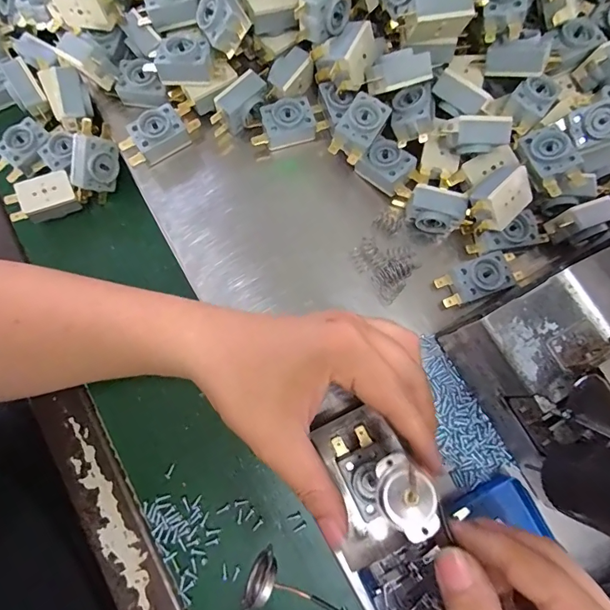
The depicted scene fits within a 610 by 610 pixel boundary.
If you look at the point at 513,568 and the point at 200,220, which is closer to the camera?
the point at 513,568

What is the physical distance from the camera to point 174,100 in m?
0.317

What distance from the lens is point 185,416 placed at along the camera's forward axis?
301 millimetres

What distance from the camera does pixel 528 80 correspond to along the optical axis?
0.293 meters

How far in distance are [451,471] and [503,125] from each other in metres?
0.227

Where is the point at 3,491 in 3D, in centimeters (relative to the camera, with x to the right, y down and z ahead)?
(-19.6, 12.1, 27.5)

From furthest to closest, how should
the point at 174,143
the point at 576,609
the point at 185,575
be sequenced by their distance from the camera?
the point at 174,143 → the point at 185,575 → the point at 576,609

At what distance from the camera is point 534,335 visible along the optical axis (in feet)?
0.703

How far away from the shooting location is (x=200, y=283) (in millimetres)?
295

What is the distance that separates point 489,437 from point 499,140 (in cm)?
19.5

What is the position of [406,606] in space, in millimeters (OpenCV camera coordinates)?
(60, 180, 253)

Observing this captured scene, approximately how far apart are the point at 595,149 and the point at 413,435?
0.244 m

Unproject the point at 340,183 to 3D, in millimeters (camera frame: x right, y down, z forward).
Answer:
(26, -91, 319)

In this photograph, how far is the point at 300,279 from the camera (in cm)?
29.7

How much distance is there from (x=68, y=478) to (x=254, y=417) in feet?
0.551

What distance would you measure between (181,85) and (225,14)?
2.20 inches

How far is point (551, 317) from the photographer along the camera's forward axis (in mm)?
217

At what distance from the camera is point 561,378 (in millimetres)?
210

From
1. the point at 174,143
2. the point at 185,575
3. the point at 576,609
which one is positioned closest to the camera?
the point at 576,609

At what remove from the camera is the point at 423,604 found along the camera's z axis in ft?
0.830

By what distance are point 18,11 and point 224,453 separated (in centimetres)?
37.8

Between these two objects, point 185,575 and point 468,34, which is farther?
point 468,34

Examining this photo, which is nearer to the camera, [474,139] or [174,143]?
[474,139]
